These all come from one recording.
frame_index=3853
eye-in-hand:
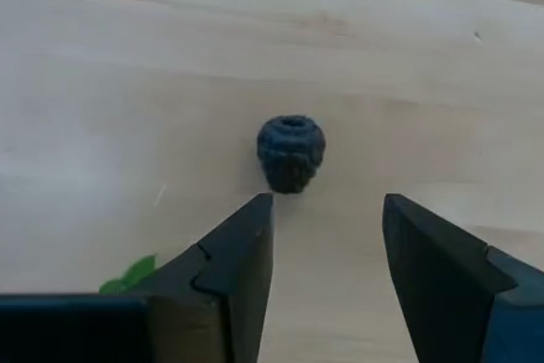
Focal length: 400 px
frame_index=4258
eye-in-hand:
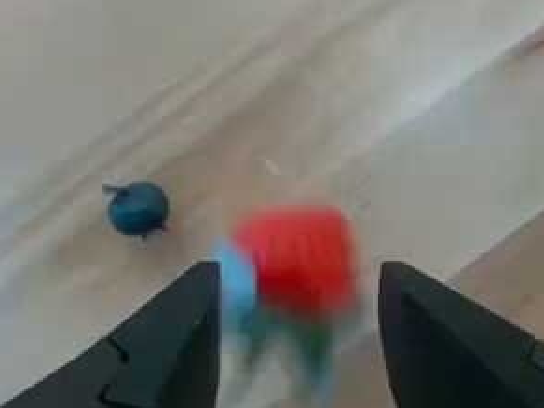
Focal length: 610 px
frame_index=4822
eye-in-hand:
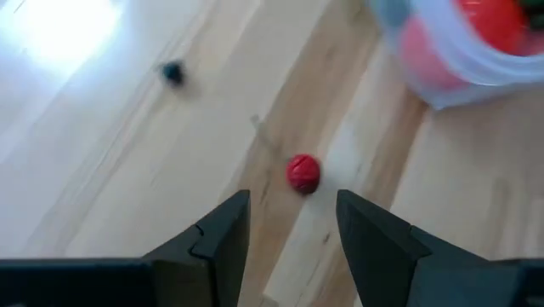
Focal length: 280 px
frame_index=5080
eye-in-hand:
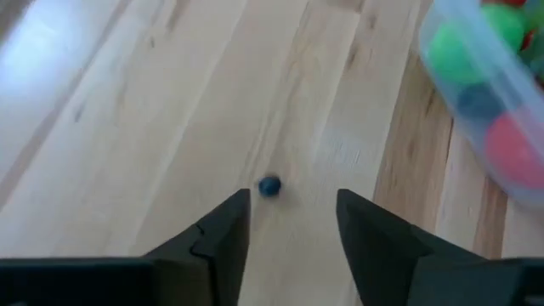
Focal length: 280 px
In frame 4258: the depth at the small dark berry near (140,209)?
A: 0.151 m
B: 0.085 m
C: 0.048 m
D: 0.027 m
A
